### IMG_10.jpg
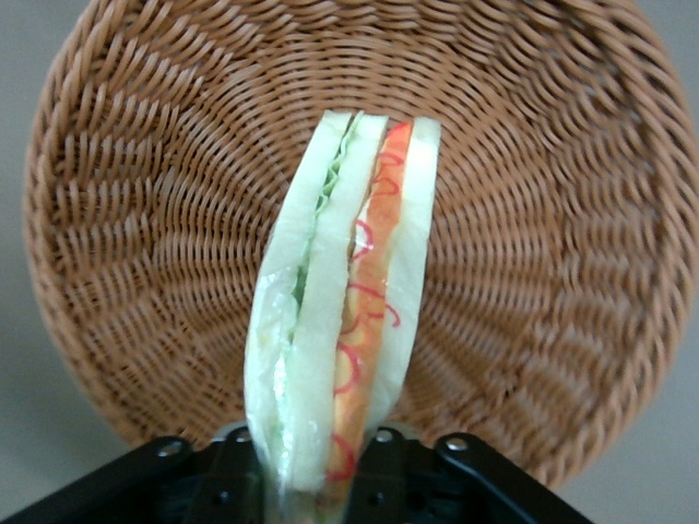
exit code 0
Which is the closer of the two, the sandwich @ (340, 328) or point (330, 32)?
I'd say the sandwich @ (340, 328).
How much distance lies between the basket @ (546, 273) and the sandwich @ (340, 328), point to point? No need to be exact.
I get 0.15 meters.
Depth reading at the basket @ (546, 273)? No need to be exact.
Roughly 0.22 meters from the viewpoint.
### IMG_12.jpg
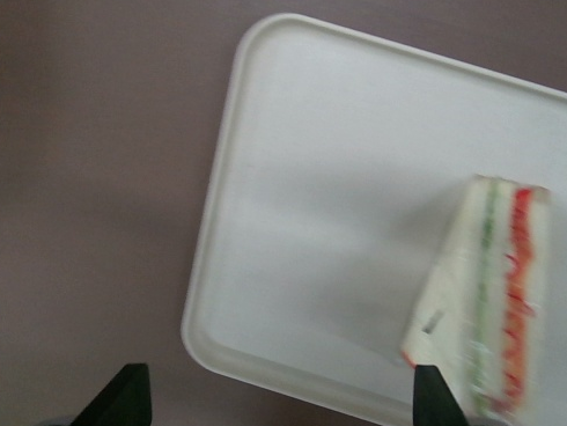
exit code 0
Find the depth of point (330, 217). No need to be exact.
Point (330, 217) sits about 0.31 meters away.
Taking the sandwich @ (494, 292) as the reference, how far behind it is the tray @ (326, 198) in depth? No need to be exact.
Around 0.07 meters deeper.
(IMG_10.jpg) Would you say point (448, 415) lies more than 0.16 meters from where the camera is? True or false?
true
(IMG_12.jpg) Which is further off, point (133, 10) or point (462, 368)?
Point (133, 10) is the farther one.
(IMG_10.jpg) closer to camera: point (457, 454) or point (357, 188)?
Point (457, 454) sits closer.
